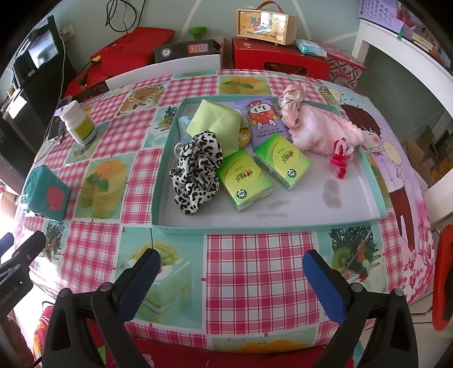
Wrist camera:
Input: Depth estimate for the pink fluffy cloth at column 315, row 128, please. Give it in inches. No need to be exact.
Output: 8 inches
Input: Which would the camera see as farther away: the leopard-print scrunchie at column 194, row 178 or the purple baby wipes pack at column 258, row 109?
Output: The purple baby wipes pack
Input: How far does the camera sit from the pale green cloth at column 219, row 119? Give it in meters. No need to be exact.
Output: 0.21 meters
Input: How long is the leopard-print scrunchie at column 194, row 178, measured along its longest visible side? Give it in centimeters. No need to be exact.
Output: 9 centimeters
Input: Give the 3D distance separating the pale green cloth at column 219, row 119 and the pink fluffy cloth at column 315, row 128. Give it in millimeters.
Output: 132 millimeters
